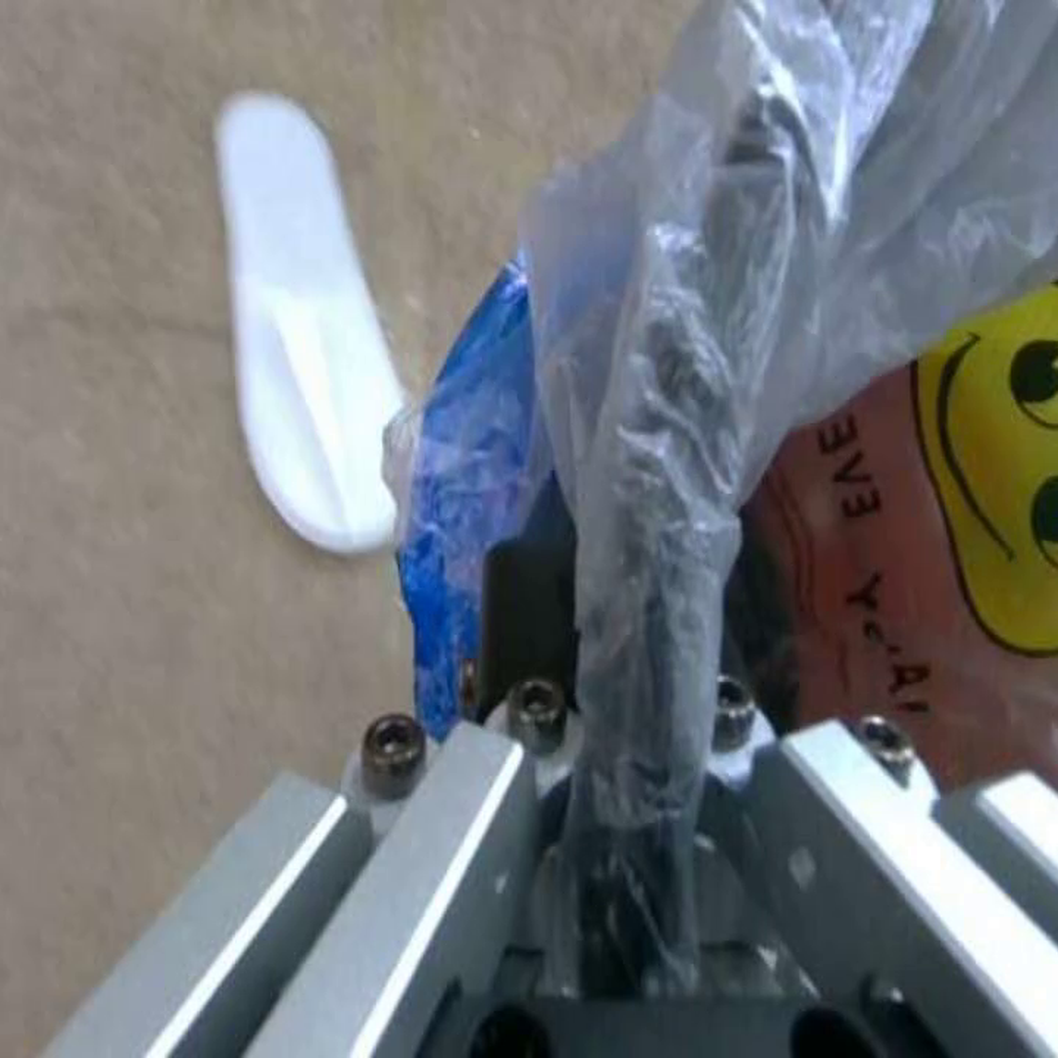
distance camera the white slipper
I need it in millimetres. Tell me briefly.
The depth is 480 mm.
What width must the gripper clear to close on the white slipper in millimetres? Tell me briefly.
Maybe 97 mm.
